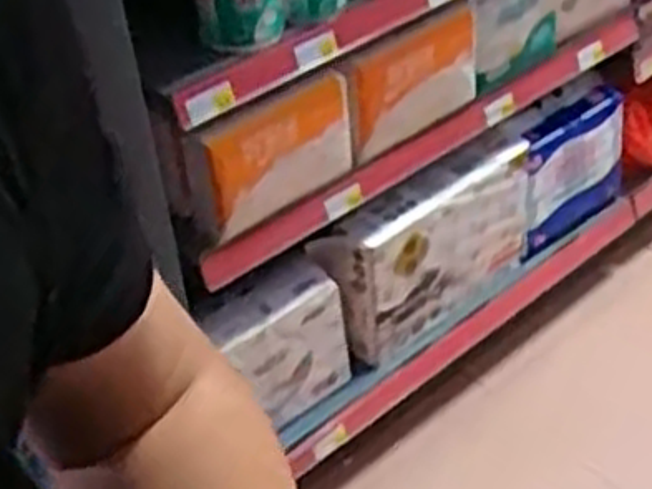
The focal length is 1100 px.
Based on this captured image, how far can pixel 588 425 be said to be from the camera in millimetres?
2312

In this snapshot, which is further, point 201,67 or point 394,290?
point 394,290

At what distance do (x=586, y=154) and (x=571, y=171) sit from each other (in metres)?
0.04

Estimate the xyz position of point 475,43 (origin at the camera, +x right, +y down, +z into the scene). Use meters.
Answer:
(0.209, -0.282, 1.535)

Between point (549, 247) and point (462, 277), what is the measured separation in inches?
9.31

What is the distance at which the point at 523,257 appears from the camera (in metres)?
1.89

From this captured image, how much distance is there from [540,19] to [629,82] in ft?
1.26

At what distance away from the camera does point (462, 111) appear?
157.9 centimetres

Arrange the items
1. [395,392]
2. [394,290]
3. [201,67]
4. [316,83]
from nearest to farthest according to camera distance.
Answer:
[201,67], [316,83], [394,290], [395,392]

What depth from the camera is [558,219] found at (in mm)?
1893

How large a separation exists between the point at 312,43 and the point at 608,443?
1.29 metres

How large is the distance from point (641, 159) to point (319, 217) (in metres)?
0.79

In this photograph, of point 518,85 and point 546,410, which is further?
point 546,410

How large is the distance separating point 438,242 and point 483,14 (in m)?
0.35

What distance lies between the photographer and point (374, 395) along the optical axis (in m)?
1.79

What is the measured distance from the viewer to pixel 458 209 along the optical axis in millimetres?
1669

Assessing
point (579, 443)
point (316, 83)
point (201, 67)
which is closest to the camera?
point (201, 67)

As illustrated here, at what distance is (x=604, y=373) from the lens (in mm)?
2267

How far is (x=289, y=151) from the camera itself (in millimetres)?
1379

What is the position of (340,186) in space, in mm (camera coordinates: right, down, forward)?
(20, -76, 1450)

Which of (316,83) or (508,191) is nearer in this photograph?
(316,83)

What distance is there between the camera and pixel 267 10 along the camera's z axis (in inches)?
48.62

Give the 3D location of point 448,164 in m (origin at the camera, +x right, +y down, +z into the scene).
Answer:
(0.185, -0.120, 1.652)
